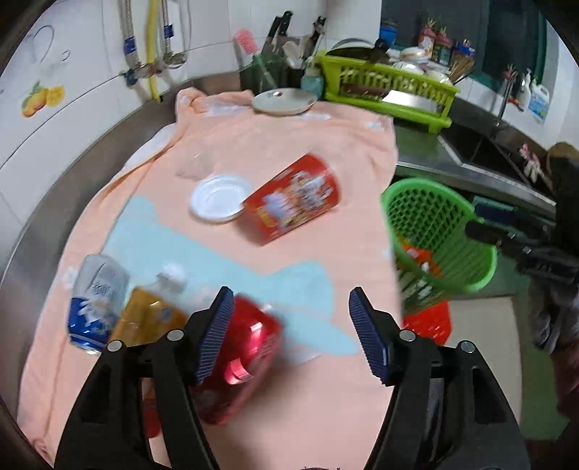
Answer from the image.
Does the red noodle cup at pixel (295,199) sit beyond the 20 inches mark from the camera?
Nope.
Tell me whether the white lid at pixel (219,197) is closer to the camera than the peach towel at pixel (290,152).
Yep.
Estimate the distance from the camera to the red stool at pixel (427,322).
About 18.4 inches.
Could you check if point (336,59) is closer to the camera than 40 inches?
Yep.
